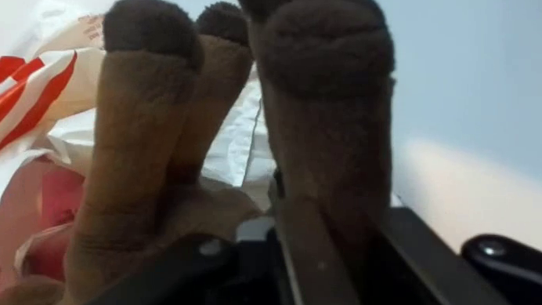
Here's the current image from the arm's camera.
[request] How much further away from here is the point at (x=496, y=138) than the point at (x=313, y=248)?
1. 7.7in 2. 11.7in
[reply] 2
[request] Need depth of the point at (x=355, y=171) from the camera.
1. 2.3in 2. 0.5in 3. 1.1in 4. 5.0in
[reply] 4
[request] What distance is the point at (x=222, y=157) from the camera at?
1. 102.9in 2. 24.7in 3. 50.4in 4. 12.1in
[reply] 4
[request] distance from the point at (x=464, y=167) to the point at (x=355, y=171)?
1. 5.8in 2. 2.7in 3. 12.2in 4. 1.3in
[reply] 3
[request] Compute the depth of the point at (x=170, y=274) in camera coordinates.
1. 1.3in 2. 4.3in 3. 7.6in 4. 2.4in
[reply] 2
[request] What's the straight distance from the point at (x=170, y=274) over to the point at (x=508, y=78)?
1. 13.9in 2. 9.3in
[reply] 1
